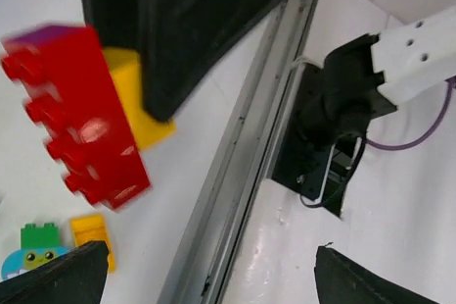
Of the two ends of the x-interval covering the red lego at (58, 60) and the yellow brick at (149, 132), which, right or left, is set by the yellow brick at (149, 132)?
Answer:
Right
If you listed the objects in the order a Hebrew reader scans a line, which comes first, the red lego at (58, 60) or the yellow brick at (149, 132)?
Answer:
The yellow brick
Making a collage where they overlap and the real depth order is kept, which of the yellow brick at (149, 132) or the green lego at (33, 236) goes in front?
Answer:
The yellow brick
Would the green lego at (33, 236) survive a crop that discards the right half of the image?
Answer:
Yes
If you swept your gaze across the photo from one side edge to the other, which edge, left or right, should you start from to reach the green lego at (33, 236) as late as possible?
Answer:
Right
